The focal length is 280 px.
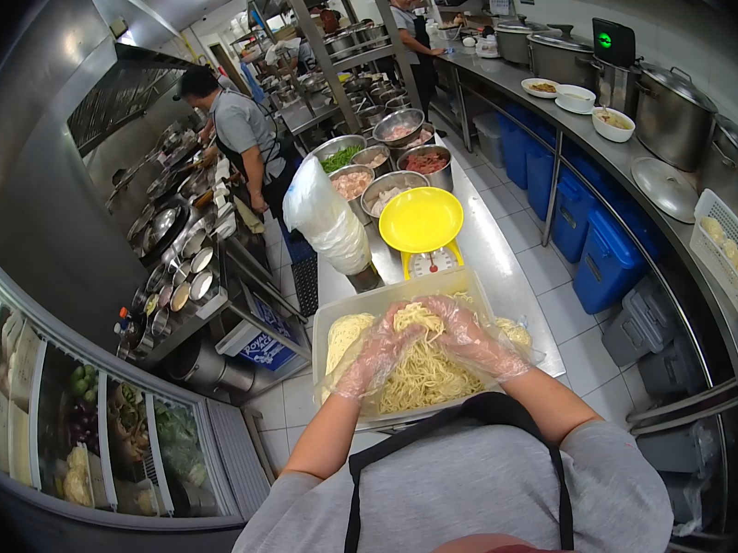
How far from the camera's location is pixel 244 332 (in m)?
1.137

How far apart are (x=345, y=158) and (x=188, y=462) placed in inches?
56.14

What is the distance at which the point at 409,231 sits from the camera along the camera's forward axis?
0.533 metres

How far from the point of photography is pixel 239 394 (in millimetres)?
1576

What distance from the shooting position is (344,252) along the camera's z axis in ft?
1.753

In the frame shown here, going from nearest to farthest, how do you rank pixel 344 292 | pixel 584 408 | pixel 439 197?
pixel 584 408 < pixel 439 197 < pixel 344 292

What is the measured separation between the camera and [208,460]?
2.998 feet

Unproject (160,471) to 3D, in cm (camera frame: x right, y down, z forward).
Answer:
(-79.0, 72.1, 64.3)

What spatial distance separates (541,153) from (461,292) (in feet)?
3.652

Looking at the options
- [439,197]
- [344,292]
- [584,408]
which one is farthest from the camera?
[344,292]

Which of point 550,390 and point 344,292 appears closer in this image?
point 550,390

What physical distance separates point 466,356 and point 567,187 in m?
1.107

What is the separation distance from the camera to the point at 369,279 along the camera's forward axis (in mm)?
668

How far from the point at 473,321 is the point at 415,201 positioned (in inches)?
10.13

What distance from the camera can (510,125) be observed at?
53.28 inches

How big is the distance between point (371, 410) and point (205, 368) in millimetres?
1149

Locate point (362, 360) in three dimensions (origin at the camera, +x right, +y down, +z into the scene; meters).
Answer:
(-0.010, 0.123, 0.402)

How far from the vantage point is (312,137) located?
1.995 meters

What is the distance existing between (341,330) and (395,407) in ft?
0.584

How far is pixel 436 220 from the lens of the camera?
0.513 metres

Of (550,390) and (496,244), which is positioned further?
(496,244)

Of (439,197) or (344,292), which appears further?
(344,292)

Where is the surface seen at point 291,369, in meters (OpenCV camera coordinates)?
(-0.450, 0.535, 1.538)
